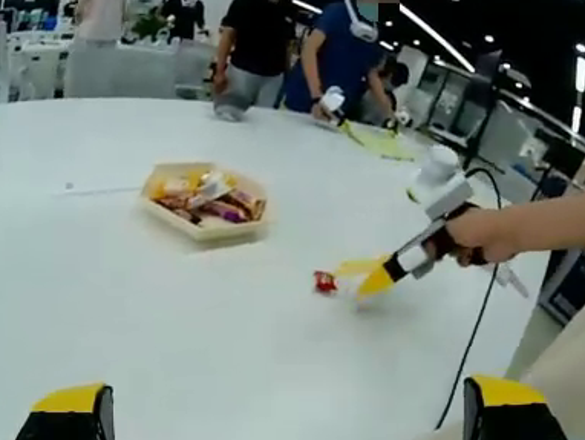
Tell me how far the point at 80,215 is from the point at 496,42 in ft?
19.800

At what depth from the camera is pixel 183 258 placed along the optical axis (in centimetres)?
39.1

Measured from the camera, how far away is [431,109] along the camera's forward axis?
5638 mm

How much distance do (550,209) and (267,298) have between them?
347mm

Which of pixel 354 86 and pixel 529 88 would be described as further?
pixel 529 88

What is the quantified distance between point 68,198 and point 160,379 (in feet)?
1.068

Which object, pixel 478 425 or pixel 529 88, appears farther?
pixel 529 88

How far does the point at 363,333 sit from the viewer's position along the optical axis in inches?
14.83

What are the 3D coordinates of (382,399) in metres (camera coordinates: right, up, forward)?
(0.097, -0.188, 0.298)

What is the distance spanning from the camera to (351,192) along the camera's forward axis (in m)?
0.762

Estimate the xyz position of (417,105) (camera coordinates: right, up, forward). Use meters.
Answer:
(2.427, 2.244, 5.718)

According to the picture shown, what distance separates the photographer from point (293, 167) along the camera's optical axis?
2.558 feet

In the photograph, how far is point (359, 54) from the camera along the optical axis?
4.644 ft

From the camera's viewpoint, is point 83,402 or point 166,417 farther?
point 166,417

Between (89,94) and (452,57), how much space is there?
6.369 metres

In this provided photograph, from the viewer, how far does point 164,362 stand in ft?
0.855

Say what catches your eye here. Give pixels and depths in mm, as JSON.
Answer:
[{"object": "white table", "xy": [14, 285], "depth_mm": 250}]

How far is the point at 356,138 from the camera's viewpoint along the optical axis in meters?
1.298
